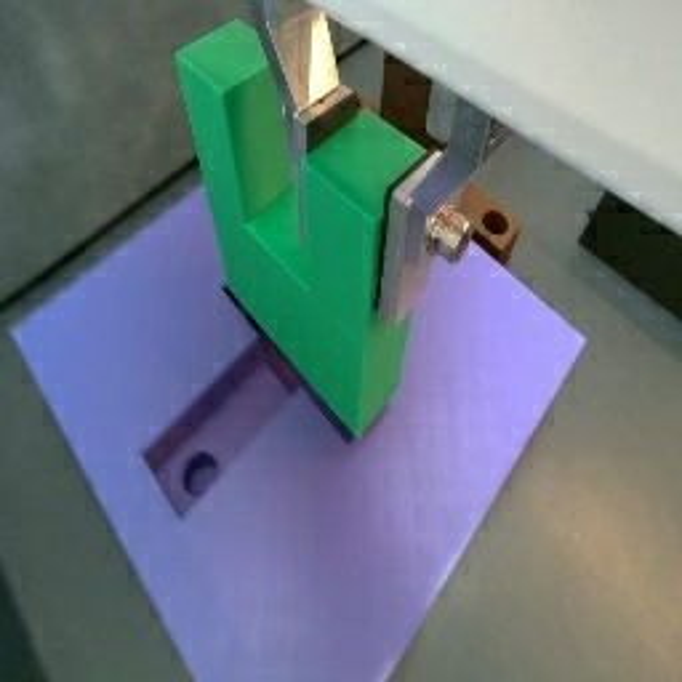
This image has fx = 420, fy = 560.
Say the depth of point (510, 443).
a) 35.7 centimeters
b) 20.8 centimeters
b
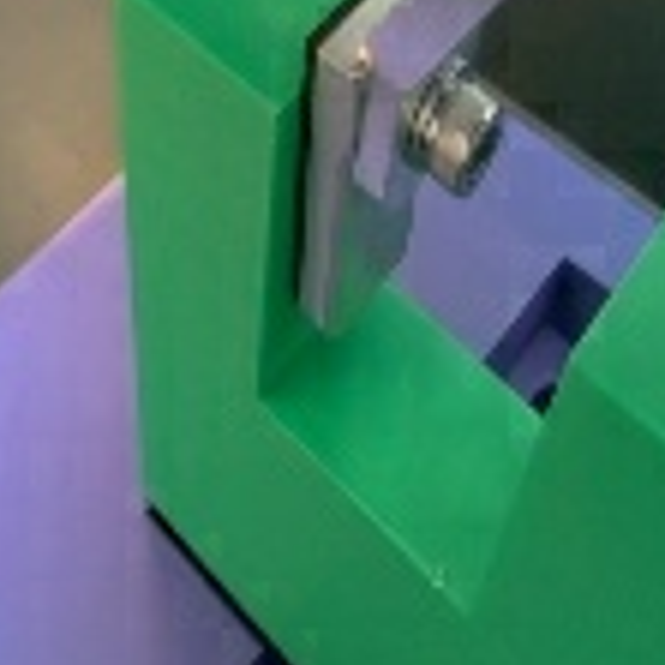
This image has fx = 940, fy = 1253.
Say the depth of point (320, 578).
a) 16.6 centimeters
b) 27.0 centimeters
a
